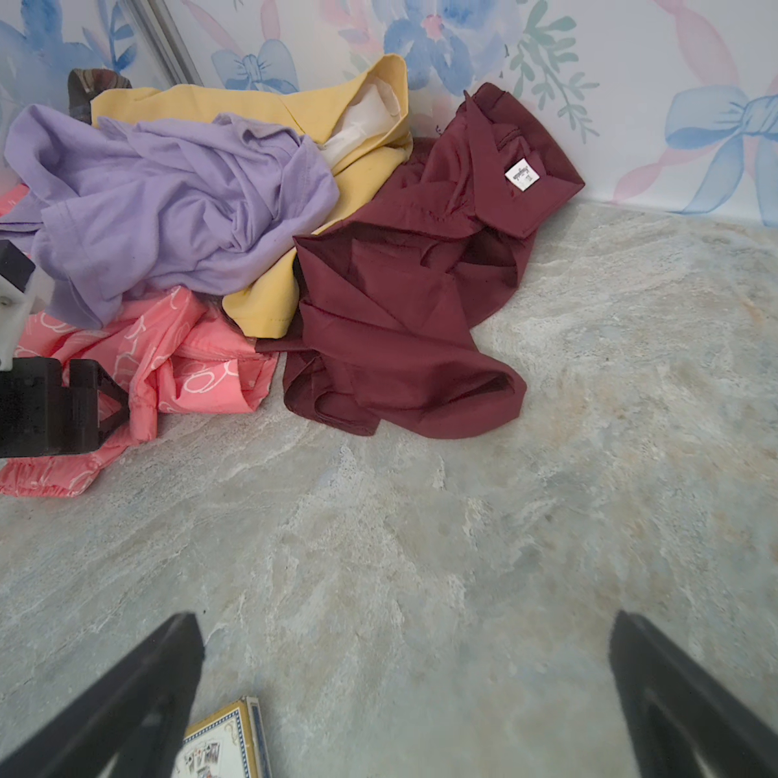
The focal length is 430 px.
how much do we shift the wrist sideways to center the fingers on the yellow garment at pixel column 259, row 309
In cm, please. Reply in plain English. The sideways correction needed to align the end effector with the yellow garment at pixel column 259, row 309 is 12.3cm to the left.
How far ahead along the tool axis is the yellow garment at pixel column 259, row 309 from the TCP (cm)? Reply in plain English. Only counting the approach direction, the yellow garment at pixel column 259, row 309 is forward of the fingertip plane by 29.9cm.
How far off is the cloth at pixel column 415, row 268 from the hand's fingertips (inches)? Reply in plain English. The cloth at pixel column 415, row 268 is located 12.2in from the end effector's fingertips.
